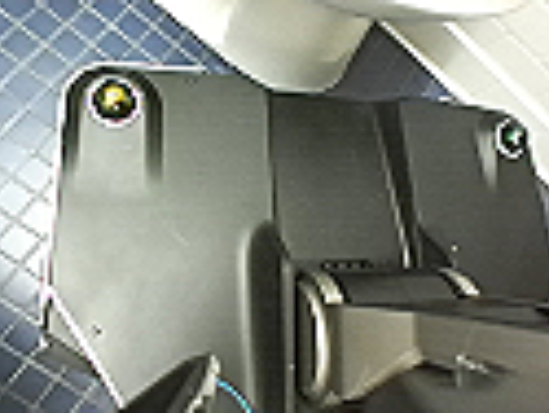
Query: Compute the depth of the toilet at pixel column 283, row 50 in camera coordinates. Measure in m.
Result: 0.759m
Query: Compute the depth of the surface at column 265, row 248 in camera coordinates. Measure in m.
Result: 0.412m
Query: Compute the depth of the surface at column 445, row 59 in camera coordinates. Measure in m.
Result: 0.962m
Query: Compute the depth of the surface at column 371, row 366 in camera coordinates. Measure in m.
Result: 0.273m
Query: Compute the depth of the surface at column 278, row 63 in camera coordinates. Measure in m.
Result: 0.777m
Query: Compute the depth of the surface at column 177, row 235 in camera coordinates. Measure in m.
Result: 0.409m
